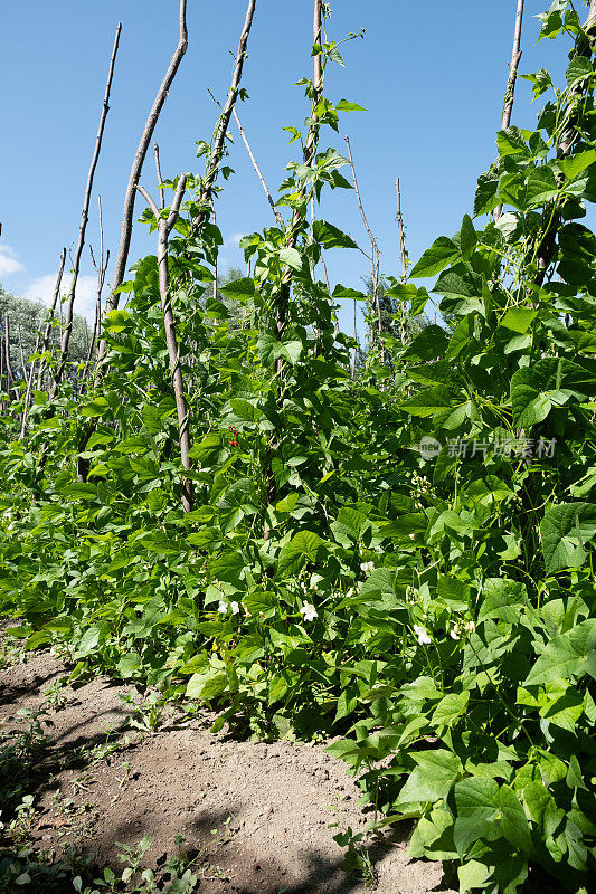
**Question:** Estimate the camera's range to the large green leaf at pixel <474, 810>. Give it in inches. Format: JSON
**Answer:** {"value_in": 36.2}

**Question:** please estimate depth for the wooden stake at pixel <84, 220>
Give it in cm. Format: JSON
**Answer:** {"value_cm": 264.5}

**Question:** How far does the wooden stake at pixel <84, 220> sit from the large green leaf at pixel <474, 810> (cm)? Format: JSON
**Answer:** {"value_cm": 245.4}

